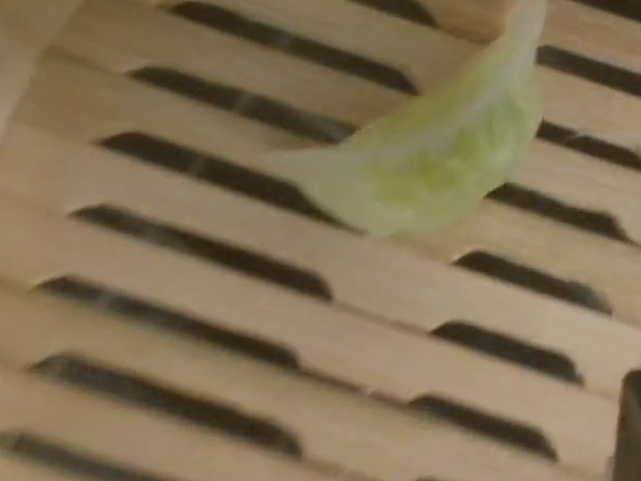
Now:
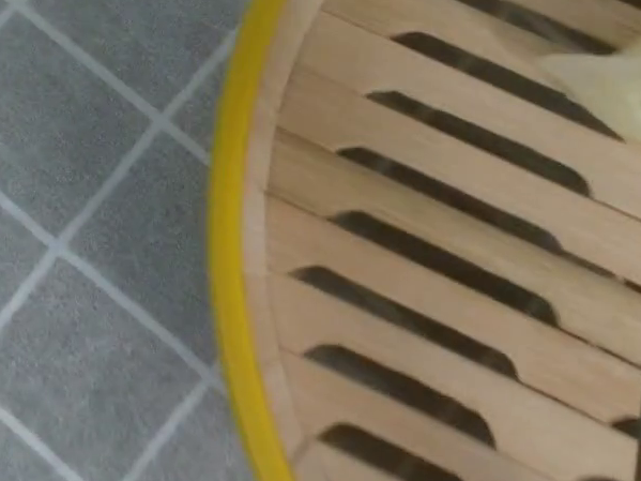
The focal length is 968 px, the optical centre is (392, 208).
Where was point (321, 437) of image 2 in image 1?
out of view
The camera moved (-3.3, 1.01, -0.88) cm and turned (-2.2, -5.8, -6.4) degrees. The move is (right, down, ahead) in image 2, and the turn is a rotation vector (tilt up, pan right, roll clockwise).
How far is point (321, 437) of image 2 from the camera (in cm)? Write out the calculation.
Match in image 1: out of view, so can't triangulate
Estimated depth ≈ 19.6 cm
